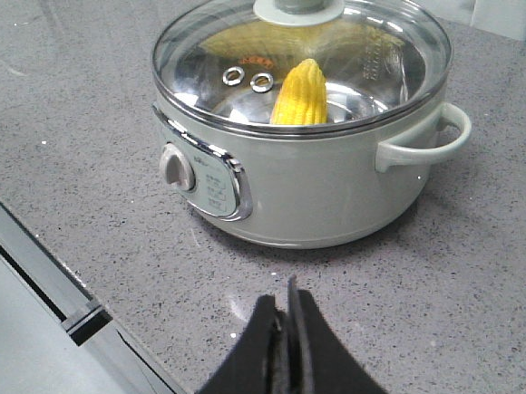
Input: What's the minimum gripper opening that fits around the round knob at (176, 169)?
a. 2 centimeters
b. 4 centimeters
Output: b. 4 centimeters
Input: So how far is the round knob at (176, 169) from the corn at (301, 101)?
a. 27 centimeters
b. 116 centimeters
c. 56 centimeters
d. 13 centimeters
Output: d. 13 centimeters
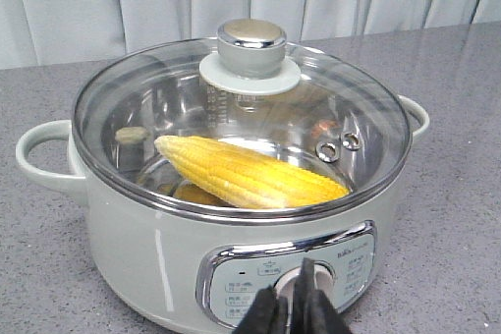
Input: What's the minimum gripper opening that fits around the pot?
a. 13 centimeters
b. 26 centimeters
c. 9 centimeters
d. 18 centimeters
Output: b. 26 centimeters
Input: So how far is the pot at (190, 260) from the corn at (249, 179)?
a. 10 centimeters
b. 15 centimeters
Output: a. 10 centimeters
